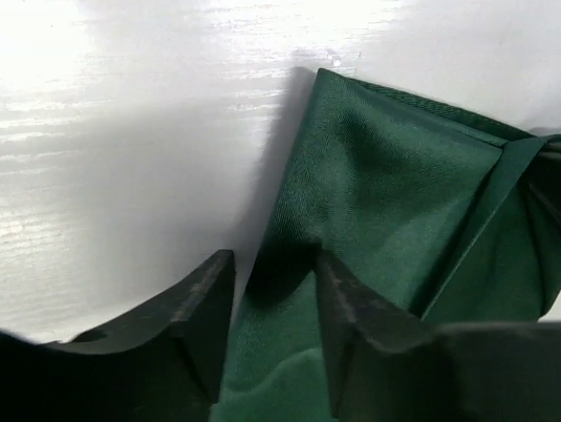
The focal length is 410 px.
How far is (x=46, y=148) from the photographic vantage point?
4.69 inches

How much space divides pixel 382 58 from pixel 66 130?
0.10 metres

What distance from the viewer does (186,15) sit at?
11.6 cm

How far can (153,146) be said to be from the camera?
5.04 inches

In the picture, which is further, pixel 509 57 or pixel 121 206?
pixel 509 57

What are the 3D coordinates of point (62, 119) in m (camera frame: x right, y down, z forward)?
(-0.062, -0.026, 0.117)

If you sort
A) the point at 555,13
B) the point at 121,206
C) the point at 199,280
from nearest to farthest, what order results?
the point at 199,280, the point at 121,206, the point at 555,13

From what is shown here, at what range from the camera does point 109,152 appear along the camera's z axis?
12.5 cm

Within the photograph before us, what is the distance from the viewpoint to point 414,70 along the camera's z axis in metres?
0.14

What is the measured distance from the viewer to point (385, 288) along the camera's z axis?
0.588 ft

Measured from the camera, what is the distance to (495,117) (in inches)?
6.45

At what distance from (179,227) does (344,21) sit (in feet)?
0.28

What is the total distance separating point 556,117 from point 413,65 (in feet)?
0.26

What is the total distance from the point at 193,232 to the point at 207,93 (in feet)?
0.16

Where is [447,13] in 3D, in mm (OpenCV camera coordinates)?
(58, -68, 139)

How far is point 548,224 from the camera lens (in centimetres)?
17.7

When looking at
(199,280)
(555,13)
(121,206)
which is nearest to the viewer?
(199,280)

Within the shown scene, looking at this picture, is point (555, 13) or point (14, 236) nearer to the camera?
point (14, 236)

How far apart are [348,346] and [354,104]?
11.6cm

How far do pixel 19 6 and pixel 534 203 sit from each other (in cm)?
19.5

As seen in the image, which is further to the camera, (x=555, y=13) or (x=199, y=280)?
(x=555, y=13)

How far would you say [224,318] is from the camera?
3.30 inches

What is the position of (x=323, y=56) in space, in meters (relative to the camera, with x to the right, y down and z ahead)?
(0.014, -0.050, 0.133)
